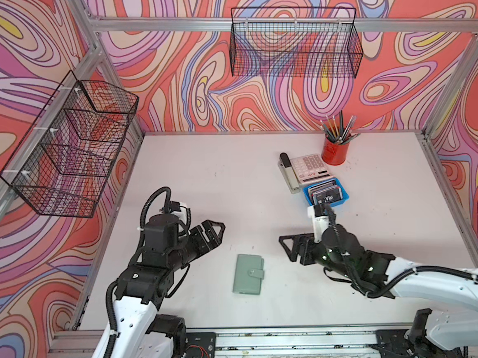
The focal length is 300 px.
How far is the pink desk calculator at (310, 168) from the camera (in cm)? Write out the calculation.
Actual size ≈ 12.3 cm
Edges: (295, 172), (326, 165)
Size in the image = √((326 - 295)² + (172 - 165)²) = 32 px
Depth = focal length × actual size / size in the image = 300 × 12.3 / 32 = 115.3 cm
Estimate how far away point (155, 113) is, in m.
1.207
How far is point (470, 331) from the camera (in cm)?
53.9
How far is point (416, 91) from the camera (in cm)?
114.7
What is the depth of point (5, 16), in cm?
64.8
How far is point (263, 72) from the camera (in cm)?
108.8
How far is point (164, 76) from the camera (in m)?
1.082
